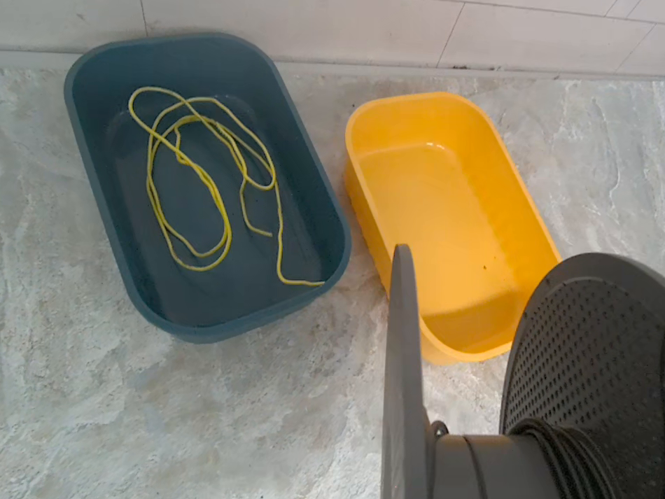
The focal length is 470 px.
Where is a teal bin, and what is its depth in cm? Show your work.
Position in the image: (82, 121)
Opposite edges: (162, 36), (260, 326)
Size in the image = sqrt((260 - 162)**2 + (326 - 36)**2) = 306 px
True size ~ 25.0 cm
Distance = focal length * true size / size in the image = 470 * 25.0 / 306 = 38.4 cm
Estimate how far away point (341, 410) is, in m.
0.392
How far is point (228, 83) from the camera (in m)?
0.444
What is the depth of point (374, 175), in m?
0.483
